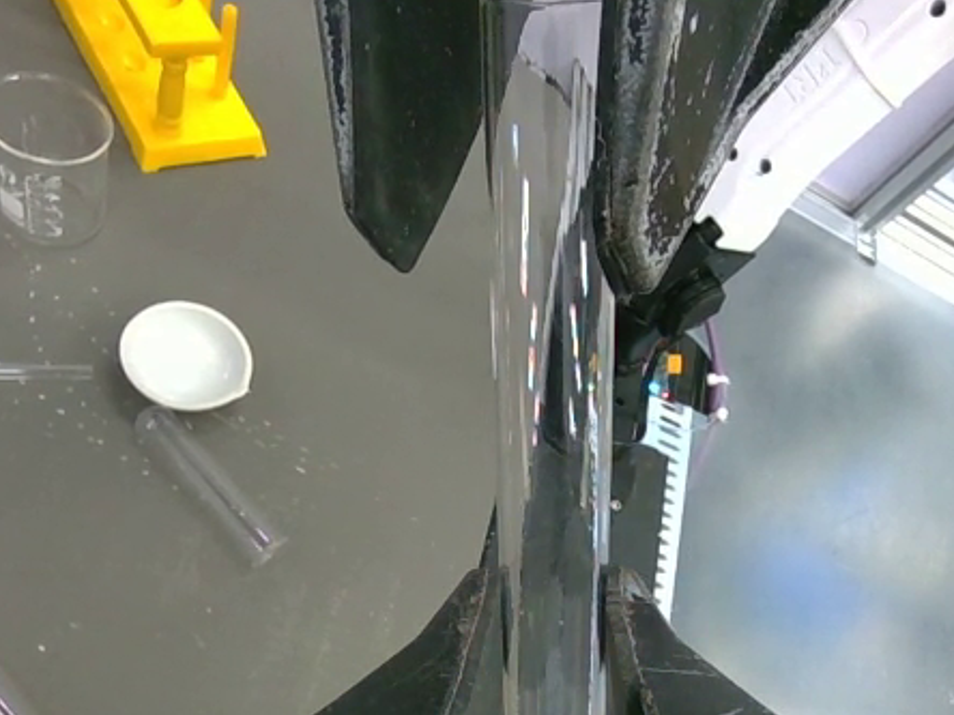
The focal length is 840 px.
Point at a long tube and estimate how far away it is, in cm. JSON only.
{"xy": [548, 295], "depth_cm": 12.0}
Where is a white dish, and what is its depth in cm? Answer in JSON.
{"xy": [181, 353], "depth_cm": 44.8}
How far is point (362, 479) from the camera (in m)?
0.483
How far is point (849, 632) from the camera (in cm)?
60.1
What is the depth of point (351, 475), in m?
0.481
